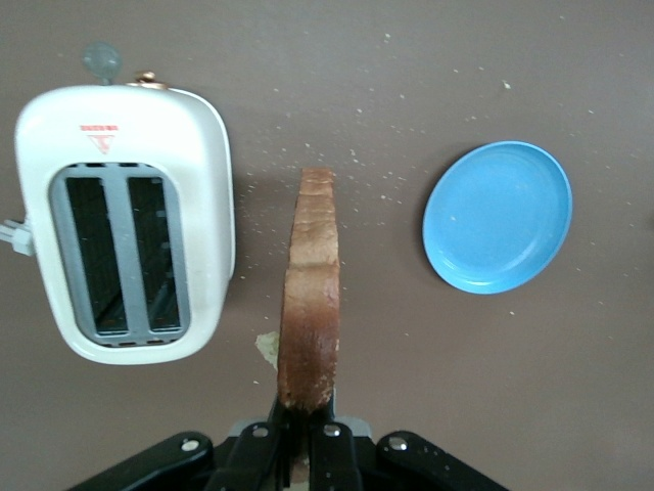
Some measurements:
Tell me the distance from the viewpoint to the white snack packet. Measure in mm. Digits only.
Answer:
not visible
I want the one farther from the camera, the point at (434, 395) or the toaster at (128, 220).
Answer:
point at (434, 395)
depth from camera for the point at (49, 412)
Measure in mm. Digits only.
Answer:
511
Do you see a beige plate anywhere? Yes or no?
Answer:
no
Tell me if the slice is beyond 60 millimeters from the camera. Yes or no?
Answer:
yes
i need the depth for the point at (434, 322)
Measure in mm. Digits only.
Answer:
558
